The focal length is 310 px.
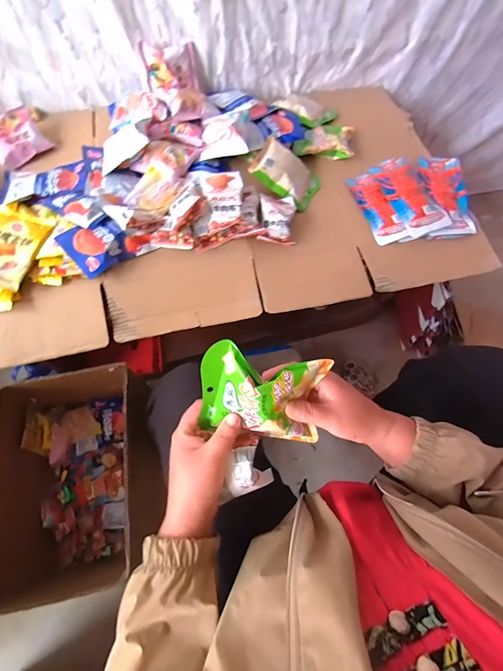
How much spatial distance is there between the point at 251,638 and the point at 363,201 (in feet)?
2.40

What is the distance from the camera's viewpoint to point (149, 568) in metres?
0.30

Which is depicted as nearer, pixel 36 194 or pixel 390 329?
pixel 36 194

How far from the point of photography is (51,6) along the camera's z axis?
0.60 meters

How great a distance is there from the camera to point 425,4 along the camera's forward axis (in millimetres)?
713

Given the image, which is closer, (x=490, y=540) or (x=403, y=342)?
(x=490, y=540)

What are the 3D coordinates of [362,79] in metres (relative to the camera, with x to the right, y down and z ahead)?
(0.297, -0.686, 0.831)

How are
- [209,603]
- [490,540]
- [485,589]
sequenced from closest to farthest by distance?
[485,589] → [490,540] → [209,603]

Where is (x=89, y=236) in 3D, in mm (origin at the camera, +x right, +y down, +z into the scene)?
(-291, -177, 557)

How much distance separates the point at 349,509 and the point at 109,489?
69.4 centimetres

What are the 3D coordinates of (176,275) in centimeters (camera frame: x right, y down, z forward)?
(-14.4, -11.6, 59.4)

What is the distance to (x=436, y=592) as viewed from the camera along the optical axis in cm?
23.2

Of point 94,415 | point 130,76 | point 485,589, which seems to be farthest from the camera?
point 94,415

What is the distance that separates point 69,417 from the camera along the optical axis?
0.81m

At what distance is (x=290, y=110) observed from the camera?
2.466 ft

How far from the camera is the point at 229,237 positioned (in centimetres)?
59.0

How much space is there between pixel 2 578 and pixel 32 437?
0.891 feet

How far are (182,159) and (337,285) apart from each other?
413 mm

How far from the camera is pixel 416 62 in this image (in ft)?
2.67

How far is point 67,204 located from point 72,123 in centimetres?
31.2

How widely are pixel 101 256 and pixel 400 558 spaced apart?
586 millimetres

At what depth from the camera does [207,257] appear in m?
0.60

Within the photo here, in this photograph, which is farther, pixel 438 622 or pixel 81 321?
pixel 81 321
